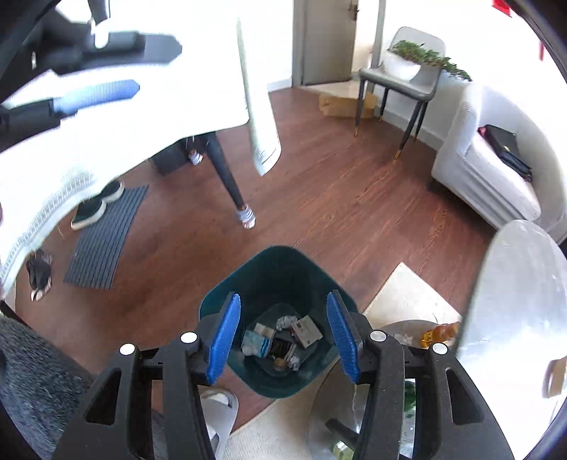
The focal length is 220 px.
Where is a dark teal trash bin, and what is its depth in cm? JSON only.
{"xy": [284, 262], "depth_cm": 43.6}
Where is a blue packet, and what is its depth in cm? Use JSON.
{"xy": [256, 345], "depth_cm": 49.1}
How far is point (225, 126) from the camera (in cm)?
36.5
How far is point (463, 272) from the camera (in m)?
0.66
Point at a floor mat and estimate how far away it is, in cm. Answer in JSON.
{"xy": [103, 237], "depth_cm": 75.7}
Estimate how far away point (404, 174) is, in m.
0.98
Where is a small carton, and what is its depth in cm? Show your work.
Pixel: (307, 331)
Endpoints: (296, 337), (315, 325)
Apparent size = sqrt((315 - 296)**2 + (337 - 325)**2) = 22 px
Actual size ~ 5.8 cm
Distance from the camera = focal length * actual size / apparent size = 220 * 5.8 / 22 = 58.0 cm
